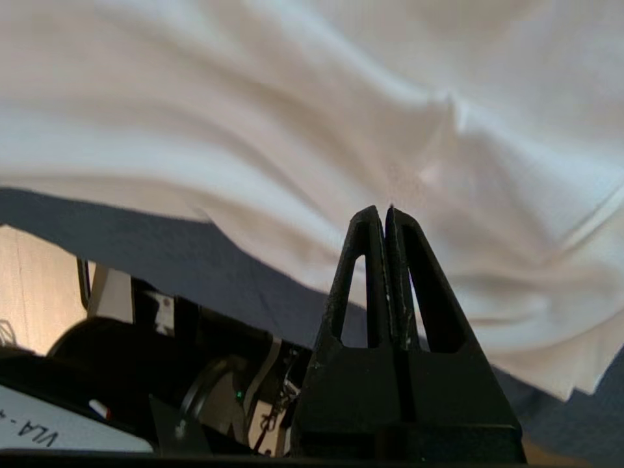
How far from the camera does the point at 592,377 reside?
143mm

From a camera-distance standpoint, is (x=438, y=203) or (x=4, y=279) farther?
(x=4, y=279)

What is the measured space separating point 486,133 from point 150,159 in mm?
120

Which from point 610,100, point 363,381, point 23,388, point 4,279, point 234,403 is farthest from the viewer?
point 4,279

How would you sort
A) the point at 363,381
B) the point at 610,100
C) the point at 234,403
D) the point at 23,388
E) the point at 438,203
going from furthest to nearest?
the point at 234,403 > the point at 23,388 > the point at 438,203 > the point at 610,100 > the point at 363,381

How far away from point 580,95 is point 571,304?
0.064 meters

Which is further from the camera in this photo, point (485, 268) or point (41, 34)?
point (41, 34)

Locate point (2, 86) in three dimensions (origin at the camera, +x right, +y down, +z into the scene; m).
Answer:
(-0.122, -0.059, 0.176)

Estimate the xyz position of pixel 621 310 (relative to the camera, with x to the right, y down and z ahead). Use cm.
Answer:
(9.8, 2.4, 12.5)

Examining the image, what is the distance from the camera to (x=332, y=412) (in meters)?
0.070

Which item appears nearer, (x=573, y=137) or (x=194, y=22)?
(x=573, y=137)

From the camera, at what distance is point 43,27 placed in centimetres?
15.6

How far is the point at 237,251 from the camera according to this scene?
0.641 feet

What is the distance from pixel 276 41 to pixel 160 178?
6.9 cm

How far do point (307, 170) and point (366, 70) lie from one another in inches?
1.56

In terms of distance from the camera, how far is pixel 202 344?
1.635ft

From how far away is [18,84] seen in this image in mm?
173

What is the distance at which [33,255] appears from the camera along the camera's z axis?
3.846ft

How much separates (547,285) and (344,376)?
8.6 centimetres

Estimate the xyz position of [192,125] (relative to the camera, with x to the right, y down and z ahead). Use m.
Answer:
(-0.042, -0.039, 0.155)

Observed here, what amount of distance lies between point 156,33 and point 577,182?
0.137m

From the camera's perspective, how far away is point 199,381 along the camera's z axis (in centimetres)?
44.4

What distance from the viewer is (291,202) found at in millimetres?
151
